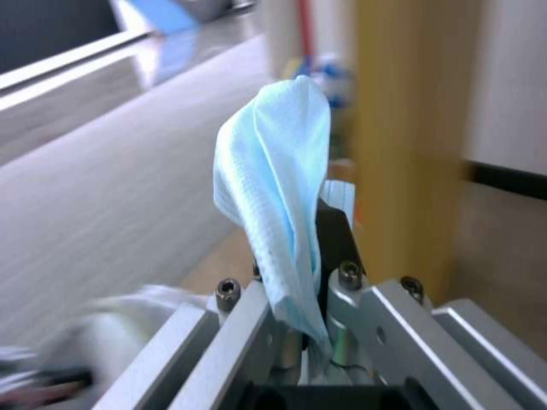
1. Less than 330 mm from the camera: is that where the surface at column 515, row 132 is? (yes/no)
No
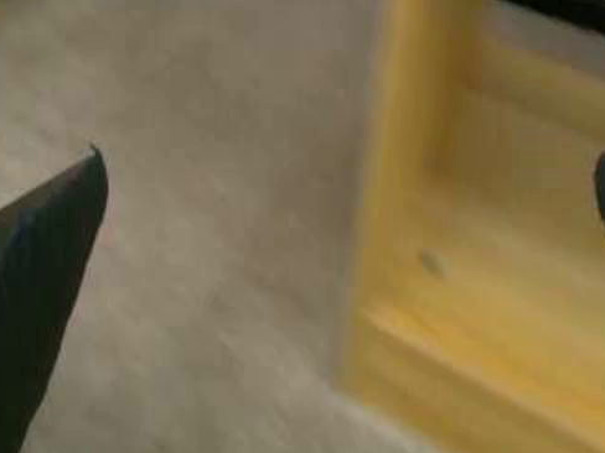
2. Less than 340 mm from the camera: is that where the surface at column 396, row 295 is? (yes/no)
No
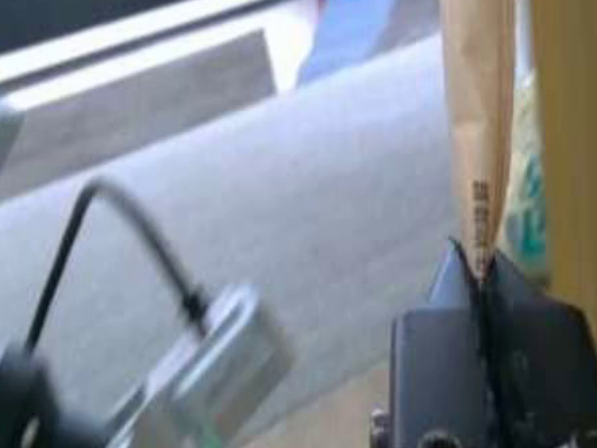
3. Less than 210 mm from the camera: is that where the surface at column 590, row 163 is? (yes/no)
No
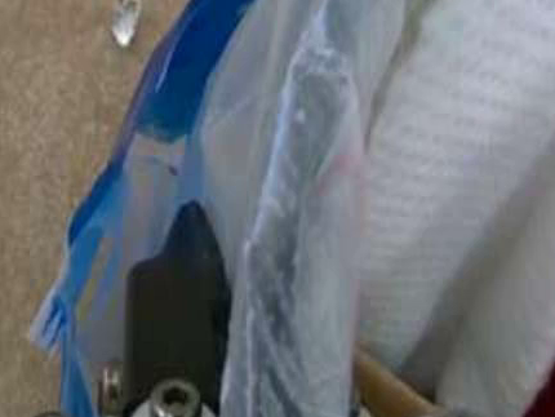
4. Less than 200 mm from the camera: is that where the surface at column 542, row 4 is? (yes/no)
Yes
